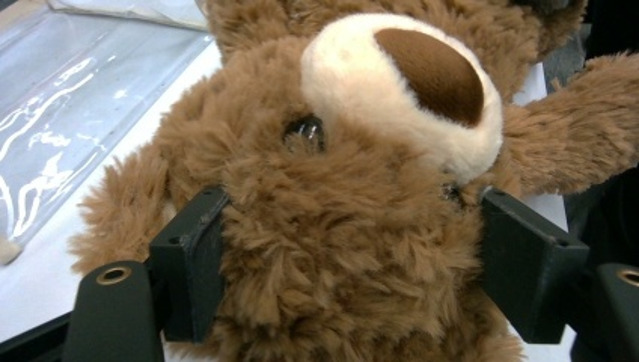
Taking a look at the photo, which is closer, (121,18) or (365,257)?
(365,257)

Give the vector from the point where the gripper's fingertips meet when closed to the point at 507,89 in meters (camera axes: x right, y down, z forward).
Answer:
(0.075, -0.049, 0.033)

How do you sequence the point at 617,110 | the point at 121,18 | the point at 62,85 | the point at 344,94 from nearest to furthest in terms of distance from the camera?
1. the point at 344,94
2. the point at 617,110
3. the point at 62,85
4. the point at 121,18

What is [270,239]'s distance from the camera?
3.07 inches

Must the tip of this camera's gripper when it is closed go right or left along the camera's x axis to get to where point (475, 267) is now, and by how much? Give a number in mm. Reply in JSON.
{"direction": "right", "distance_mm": 31}

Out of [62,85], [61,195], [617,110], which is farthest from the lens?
[62,85]

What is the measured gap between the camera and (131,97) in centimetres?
26.0

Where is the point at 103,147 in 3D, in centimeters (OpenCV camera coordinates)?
(-15.4, -2.4, 23.1)

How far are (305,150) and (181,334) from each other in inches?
1.95

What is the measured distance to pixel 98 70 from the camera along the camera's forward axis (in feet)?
0.928

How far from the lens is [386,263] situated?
0.077m

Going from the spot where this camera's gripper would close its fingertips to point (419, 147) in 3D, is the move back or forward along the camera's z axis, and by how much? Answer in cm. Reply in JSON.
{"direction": "back", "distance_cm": 2.9}

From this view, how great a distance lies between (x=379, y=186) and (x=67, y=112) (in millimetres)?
279

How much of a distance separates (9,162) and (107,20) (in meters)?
0.184

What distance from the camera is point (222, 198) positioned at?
0.266ft

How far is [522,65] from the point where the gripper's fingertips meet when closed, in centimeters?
11.9

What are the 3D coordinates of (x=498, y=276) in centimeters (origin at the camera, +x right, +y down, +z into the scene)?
(4.4, 2.3, 8.0)

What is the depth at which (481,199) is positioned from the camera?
8.6 centimetres

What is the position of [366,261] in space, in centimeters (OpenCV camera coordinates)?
(1.1, 1.9, 7.6)

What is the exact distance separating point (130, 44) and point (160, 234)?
1.019ft

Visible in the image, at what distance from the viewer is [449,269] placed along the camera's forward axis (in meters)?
0.081

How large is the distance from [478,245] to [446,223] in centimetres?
1.1

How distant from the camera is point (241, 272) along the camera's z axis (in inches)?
3.13

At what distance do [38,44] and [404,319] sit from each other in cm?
40.6

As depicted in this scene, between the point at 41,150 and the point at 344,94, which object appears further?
the point at 41,150

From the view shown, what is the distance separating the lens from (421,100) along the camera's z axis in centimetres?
7.9

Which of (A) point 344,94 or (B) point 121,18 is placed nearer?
(A) point 344,94
